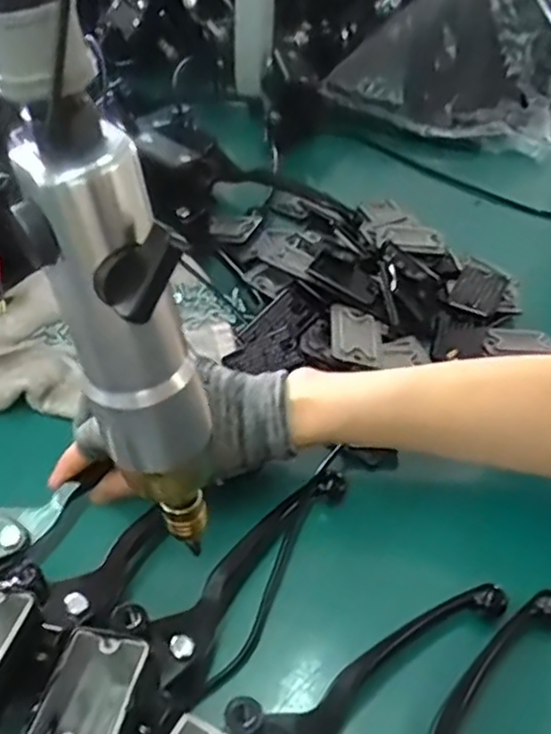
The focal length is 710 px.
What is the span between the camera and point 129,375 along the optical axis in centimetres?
23.6

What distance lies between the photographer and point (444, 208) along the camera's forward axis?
73.0cm

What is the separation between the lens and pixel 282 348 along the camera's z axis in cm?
47.3

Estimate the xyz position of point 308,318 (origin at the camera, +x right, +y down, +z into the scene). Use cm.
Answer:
(2.2, -3.2, 48.8)

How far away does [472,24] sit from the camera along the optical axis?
0.781 metres

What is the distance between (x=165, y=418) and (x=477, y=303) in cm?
33.7

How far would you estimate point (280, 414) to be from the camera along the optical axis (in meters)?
0.381

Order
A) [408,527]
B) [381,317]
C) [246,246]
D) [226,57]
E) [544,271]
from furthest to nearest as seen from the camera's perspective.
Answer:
1. [226,57]
2. [544,271]
3. [246,246]
4. [381,317]
5. [408,527]

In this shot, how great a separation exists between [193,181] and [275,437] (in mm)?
287

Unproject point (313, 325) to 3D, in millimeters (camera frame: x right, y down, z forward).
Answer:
(26, -28, 505)

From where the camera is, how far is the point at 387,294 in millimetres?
511

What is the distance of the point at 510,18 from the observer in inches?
30.82

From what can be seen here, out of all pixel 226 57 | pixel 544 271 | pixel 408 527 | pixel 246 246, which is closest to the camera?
pixel 408 527

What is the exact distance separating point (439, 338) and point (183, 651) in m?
0.301

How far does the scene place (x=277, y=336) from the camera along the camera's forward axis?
1.580 ft

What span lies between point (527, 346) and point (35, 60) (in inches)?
16.71

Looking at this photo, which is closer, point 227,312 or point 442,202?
point 227,312

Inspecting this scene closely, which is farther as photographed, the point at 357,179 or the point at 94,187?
the point at 357,179

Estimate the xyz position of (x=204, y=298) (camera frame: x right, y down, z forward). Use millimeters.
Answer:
(-55, -52, 542)

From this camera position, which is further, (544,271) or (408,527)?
(544,271)

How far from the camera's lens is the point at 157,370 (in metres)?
0.242

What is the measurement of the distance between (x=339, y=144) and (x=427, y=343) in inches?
13.07

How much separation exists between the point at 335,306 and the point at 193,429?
26.1 cm
